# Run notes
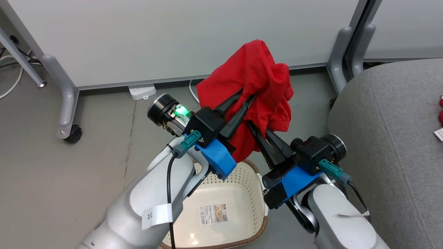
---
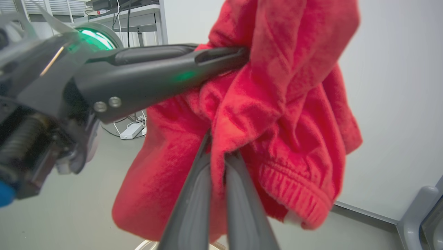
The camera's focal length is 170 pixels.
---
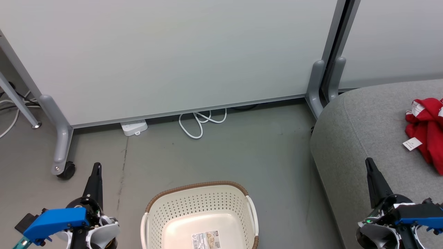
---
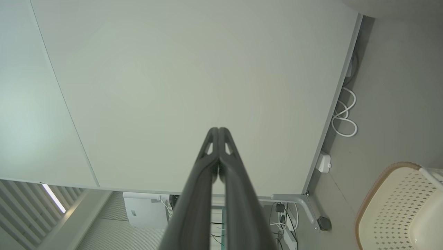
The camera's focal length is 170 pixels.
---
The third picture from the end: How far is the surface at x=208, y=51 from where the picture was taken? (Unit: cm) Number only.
7.6

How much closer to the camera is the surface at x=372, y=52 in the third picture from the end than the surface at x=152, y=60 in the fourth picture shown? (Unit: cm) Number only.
22.7

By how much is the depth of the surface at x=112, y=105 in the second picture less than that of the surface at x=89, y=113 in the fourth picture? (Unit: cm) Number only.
68.0

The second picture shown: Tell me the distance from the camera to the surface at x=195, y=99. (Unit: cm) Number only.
8.2

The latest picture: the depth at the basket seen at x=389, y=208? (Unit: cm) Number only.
41.0

